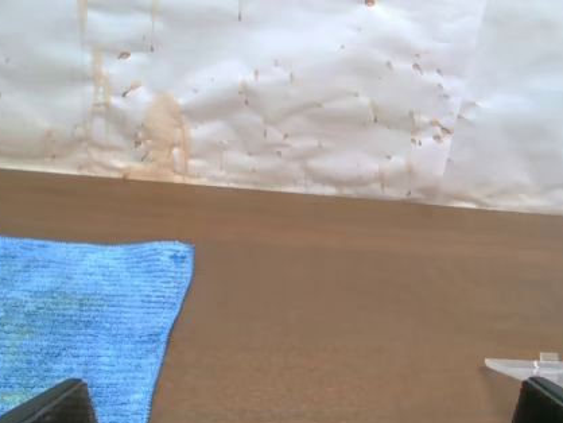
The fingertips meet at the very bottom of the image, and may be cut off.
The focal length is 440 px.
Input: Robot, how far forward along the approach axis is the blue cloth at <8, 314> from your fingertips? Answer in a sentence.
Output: Only counting the approach direction, the blue cloth at <8, 314> is forward of the fingertip plane by 19.5 centimetres.
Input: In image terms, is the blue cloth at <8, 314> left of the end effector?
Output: Yes
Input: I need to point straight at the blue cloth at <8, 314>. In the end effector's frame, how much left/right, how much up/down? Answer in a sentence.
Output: The in-plane displacement from the gripper axis to the blue cloth at <8, 314> amounts to 23.8 centimetres to the left and 12.8 centimetres down.
